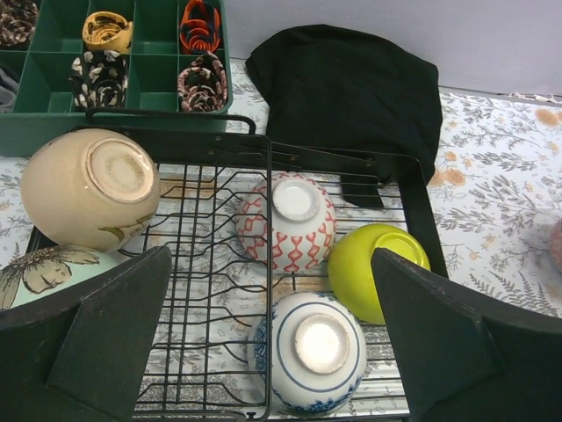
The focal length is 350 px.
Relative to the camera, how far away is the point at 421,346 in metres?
0.101

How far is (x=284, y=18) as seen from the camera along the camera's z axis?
1.713 feet

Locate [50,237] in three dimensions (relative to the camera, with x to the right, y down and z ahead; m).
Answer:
(-0.187, 0.020, 0.285)

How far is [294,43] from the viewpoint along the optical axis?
1.730 ft

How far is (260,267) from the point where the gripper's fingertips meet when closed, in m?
0.253

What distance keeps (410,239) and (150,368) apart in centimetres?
28.7

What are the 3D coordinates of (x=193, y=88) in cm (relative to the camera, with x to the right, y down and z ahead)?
(-10.3, -16.1, 44.1)

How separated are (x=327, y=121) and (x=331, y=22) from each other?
0.181 m

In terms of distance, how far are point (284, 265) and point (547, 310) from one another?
34.3cm

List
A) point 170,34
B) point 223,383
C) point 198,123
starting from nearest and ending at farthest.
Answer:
point 223,383
point 198,123
point 170,34

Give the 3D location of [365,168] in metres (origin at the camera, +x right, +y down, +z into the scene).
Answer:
(0.116, -0.058, 0.434)

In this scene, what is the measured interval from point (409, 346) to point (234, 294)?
28.9cm

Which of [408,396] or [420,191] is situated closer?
[408,396]

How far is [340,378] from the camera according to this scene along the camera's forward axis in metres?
0.290

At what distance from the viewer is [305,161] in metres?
0.414

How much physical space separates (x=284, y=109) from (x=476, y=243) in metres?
0.315

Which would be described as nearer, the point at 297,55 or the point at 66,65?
the point at 66,65

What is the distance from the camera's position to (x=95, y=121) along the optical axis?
1.138 feet

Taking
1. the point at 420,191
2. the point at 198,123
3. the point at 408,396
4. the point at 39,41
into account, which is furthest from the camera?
the point at 39,41

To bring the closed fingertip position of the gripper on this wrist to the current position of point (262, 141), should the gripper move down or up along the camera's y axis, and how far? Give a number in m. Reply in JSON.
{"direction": "up", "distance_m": 0.095}

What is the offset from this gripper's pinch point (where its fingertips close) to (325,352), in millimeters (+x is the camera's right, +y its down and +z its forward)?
(44, 98, 139)

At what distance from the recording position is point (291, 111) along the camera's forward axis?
468mm

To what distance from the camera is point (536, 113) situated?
59.5 centimetres

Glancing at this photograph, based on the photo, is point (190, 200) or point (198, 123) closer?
point (198, 123)

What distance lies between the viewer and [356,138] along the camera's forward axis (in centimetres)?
45.2

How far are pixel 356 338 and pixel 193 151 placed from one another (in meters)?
0.259

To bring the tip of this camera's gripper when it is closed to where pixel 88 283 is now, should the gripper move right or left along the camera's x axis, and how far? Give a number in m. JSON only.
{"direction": "left", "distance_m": 0.054}
